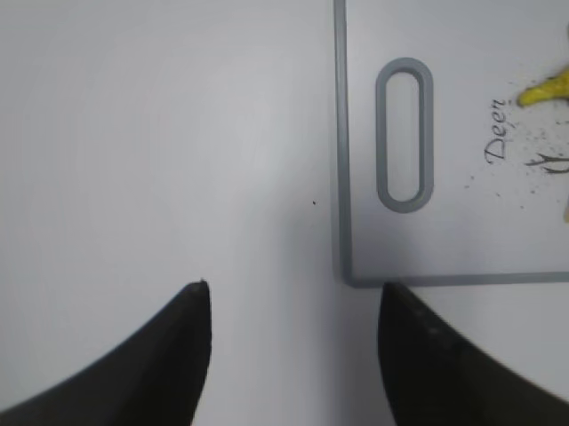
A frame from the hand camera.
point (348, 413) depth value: 13.6 inches
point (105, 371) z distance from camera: 3.0 inches
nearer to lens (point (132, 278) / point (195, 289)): point (195, 289)
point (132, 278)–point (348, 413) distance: 8.0 inches
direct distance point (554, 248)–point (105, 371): 12.9 inches
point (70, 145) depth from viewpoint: 13.6 inches
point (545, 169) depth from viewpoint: 12.2 inches
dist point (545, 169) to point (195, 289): 11.4 inches
